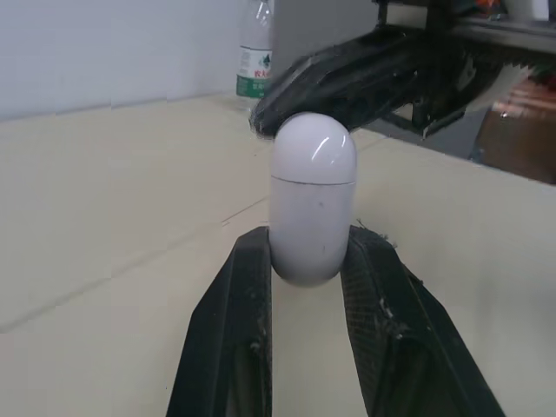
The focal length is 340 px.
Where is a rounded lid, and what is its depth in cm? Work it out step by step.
Location: (314, 147)
Opposite edges: (273, 145), (356, 151)
Apparent span = sqrt((356 - 273)^2 + (151 - 145)^2) = 83 px
Real span ≈ 2.0 cm
Distance = focal length * real span / apparent span = 340 * 2.0 / 83 = 8.2 cm
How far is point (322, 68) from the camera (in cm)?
10.3
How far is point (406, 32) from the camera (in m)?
0.124
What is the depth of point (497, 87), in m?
0.142
